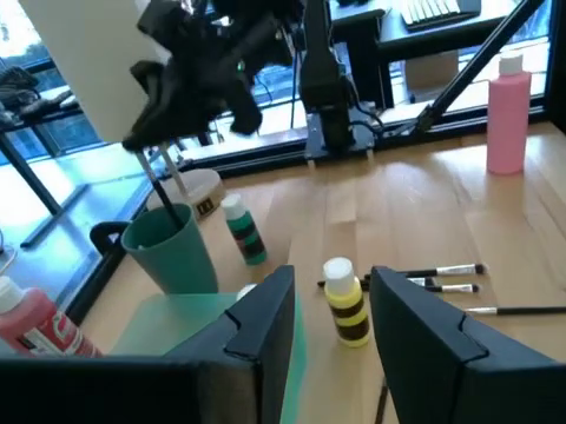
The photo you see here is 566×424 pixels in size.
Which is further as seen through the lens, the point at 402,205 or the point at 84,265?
the point at 84,265

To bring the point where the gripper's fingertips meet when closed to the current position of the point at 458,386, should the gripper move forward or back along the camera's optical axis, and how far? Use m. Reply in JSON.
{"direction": "back", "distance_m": 0.052}

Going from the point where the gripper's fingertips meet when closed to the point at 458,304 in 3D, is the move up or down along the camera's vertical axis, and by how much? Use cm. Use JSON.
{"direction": "down", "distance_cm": 7.6}

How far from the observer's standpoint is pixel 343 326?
36.7 centimetres

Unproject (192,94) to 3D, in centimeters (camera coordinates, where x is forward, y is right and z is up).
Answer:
(36.4, -8.5, 11.1)

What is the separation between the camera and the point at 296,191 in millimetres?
650

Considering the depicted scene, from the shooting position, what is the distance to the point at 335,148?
27.09 inches

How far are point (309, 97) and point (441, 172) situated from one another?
0.805ft

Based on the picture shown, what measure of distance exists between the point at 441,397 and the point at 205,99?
0.349 m

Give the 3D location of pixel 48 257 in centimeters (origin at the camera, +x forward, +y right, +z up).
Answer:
(242.6, -146.8, -28.6)

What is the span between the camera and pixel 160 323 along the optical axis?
417 millimetres

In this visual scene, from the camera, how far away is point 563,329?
0.336 metres

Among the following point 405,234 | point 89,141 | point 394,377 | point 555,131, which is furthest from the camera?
point 89,141

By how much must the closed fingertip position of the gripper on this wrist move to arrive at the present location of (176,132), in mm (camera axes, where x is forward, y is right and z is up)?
(266, -117, 97)

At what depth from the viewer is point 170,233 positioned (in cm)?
47.8

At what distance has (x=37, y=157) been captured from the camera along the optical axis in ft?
12.461

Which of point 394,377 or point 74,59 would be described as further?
point 74,59

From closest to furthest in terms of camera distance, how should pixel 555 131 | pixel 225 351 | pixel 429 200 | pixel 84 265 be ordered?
pixel 225 351, pixel 429 200, pixel 555 131, pixel 84 265

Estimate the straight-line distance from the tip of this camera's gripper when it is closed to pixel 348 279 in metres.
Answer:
0.236

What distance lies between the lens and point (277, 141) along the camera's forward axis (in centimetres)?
78.8

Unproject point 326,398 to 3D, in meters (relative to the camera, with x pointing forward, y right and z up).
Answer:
(0.348, 0.040, -0.173)

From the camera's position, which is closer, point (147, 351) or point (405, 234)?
point (147, 351)

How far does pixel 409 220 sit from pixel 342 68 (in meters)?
0.288

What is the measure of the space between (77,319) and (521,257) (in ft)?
1.853

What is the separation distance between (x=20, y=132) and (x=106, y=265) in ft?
12.534

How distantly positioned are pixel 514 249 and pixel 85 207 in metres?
2.995

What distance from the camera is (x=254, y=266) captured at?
1.722 feet
